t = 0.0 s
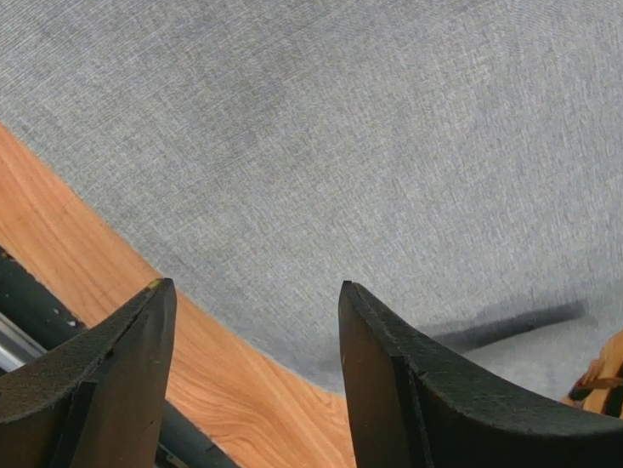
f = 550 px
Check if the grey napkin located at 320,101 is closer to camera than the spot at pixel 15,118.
no
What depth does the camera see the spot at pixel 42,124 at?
19.9cm
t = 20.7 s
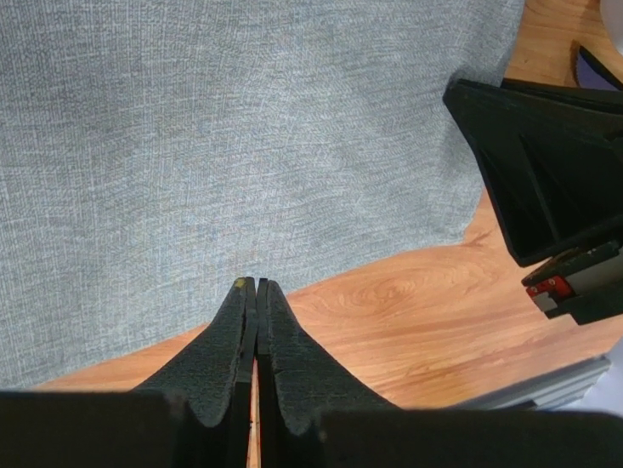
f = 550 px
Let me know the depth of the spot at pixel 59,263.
18.6cm
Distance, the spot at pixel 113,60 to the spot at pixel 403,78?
12.0cm
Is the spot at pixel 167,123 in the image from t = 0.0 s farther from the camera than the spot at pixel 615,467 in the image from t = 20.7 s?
yes
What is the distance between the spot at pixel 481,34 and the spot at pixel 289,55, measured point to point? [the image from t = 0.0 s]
8.5cm
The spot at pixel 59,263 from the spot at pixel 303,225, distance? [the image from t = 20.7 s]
10.6cm
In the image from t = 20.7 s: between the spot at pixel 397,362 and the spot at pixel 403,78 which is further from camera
the spot at pixel 397,362
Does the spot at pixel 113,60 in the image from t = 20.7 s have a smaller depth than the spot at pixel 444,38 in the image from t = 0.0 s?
yes
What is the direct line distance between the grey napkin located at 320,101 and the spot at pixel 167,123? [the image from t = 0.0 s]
6.5cm
